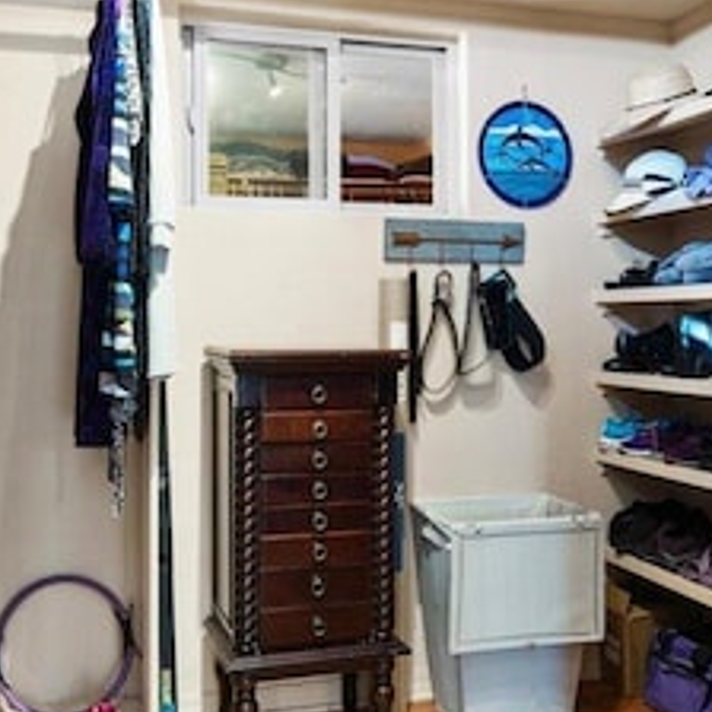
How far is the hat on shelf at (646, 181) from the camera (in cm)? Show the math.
Edges: (608, 204), (688, 169)
Real size ≈ 27.2 cm
Size in pixels = √((688 - 608)² + (204 - 169)²) = 87 px
Focal length ≈ 880 px
Distance from the camera = focal length · real size / size in pixels = 880 · 27.2 / 87 = 275.1 cm
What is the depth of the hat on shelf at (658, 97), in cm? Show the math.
Edges: (605, 137), (698, 90)
Real size ≈ 32.3 cm
Size in pixels = √((698 - 605)² + (137 - 90)²) = 104 px
Distance from the camera = focal length · real size / size in pixels = 880 · 32.3 / 104 = 273.3 cm
